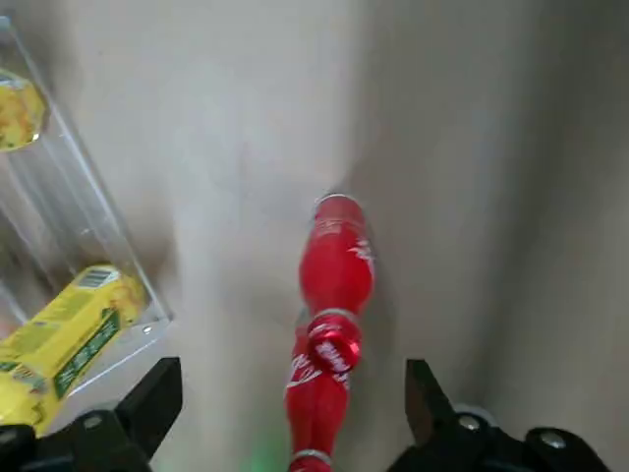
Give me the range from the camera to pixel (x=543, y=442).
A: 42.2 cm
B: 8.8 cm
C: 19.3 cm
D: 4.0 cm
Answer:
B
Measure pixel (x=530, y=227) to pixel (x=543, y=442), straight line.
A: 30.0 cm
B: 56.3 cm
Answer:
A
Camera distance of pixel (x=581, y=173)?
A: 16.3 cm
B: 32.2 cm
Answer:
B
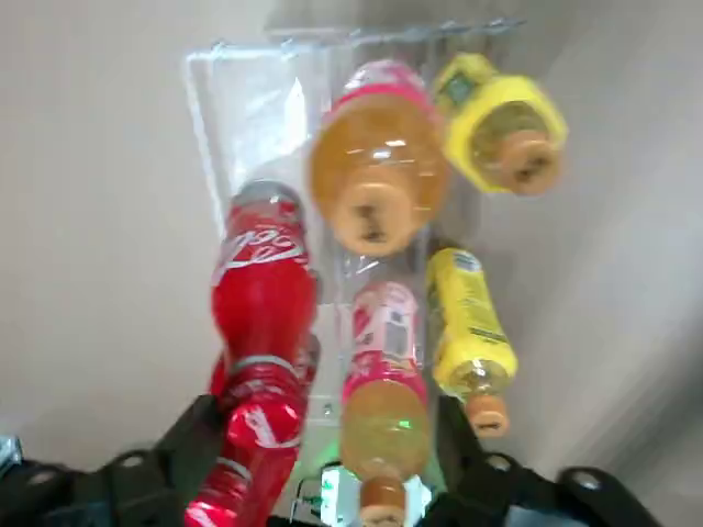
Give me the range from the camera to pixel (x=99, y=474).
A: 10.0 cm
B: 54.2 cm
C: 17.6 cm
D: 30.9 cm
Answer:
A
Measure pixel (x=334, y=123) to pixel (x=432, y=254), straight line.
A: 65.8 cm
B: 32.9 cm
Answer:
B
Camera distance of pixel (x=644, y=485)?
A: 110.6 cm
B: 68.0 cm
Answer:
B
